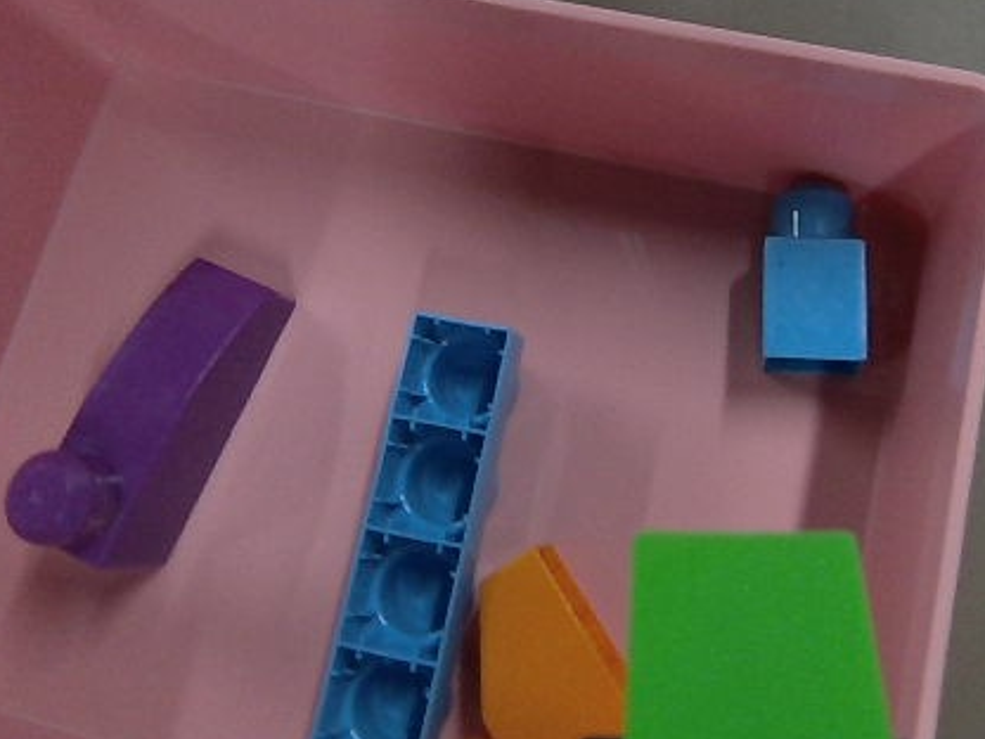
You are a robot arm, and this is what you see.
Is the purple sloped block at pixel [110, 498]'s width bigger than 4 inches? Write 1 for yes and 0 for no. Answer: 0
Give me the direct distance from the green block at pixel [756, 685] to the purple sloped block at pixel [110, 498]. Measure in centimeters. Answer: That's roughly 25.5 centimeters.
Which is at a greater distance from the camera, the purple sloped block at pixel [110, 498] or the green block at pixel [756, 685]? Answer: The purple sloped block, by depth.
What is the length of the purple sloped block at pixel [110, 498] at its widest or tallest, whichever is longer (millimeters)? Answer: Looks like 96 millimeters.
